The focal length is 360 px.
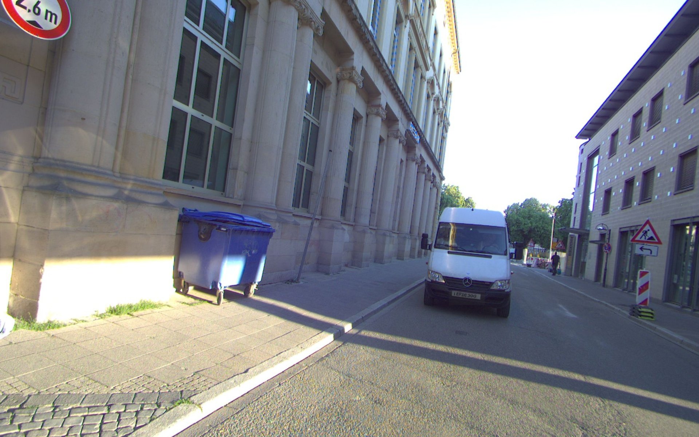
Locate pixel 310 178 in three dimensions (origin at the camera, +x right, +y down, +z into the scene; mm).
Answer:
(-1213, -1411, 10712)

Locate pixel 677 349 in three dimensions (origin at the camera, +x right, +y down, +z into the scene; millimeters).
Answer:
(6840, 2434, 7534)

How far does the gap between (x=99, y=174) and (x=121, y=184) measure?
0.43m

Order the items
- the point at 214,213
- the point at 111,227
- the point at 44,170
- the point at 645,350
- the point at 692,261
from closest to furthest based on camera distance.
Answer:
the point at 44,170 < the point at 111,227 < the point at 214,213 < the point at 645,350 < the point at 692,261

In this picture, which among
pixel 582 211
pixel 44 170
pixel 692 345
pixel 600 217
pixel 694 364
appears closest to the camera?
pixel 44 170

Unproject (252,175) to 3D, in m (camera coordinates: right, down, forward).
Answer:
(-2.01, -1.03, 7.34)

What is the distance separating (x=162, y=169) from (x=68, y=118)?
1247 mm

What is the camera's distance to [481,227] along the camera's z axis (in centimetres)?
883

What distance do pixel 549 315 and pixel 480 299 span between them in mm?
2987

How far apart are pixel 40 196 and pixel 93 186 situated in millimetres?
466

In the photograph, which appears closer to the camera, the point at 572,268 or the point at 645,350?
the point at 645,350

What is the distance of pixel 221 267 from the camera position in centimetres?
536

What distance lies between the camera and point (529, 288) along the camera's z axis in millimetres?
15233

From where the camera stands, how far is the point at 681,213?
1408 cm

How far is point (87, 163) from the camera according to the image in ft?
13.1

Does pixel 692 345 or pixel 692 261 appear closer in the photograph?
pixel 692 345

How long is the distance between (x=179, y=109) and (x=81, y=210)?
262cm

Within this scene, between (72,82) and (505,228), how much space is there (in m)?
8.45

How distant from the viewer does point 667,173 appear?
15.6 metres

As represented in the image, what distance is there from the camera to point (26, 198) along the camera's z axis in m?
3.76

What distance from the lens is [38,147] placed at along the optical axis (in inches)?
156

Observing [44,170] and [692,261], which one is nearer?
[44,170]

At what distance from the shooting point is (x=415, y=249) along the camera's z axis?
23.7 meters
